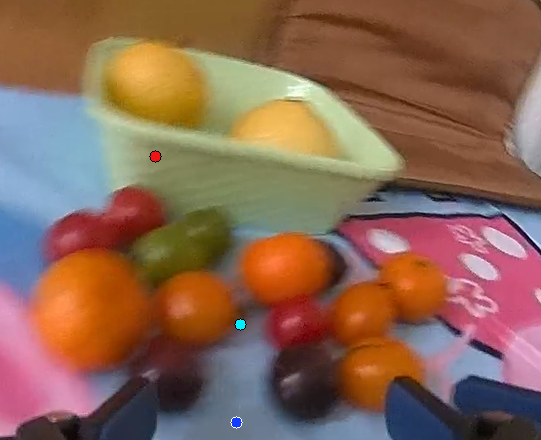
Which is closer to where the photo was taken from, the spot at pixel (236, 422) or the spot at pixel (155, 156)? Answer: spot at pixel (236, 422)
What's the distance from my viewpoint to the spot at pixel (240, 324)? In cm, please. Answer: 22.9
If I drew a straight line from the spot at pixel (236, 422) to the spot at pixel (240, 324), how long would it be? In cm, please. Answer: 5.2
